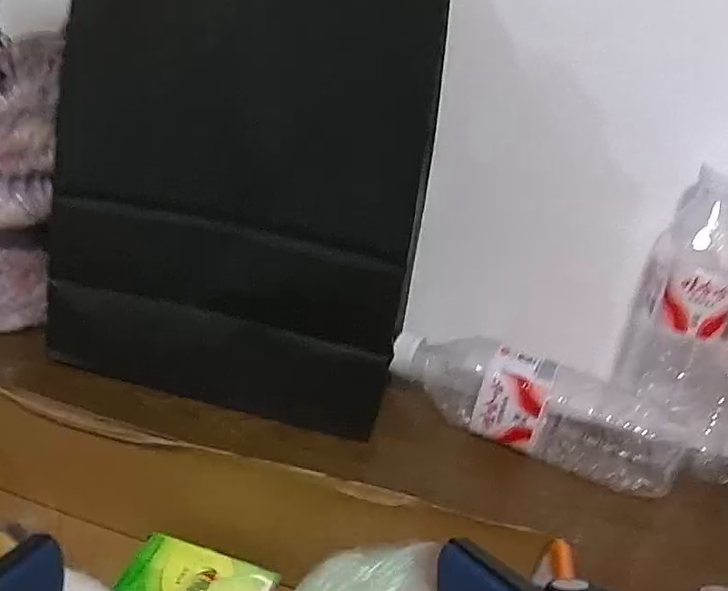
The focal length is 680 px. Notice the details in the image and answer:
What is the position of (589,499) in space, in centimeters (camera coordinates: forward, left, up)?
(43.5, -16.0, -13.5)

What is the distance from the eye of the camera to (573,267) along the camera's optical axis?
20.33 inches

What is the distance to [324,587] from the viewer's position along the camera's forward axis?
26.2 cm

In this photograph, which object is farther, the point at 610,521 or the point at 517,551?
the point at 610,521

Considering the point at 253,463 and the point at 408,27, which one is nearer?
the point at 253,463

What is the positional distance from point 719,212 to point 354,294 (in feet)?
0.906

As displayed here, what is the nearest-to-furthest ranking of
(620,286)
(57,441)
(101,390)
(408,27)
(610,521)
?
(57,441) → (408,27) → (610,521) → (101,390) → (620,286)

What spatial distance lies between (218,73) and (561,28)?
250mm

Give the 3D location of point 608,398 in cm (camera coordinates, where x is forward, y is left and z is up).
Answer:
(45.7, -17.6, -6.8)

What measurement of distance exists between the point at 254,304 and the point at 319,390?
0.073 m

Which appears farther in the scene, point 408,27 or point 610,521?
point 610,521

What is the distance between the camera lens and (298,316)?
0.439 metres

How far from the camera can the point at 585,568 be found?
36.7 centimetres

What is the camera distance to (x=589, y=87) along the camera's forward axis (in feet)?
1.539

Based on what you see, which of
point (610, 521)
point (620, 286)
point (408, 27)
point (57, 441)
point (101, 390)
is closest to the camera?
point (57, 441)

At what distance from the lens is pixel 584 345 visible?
535mm

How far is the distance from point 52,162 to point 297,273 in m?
0.220

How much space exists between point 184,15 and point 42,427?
0.268 metres

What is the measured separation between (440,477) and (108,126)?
324 mm

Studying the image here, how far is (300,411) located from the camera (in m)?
0.457

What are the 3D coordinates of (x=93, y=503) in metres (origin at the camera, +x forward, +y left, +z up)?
(0.321, 0.141, -0.108)

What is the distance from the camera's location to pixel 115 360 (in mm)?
470

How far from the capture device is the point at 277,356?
44.9 centimetres
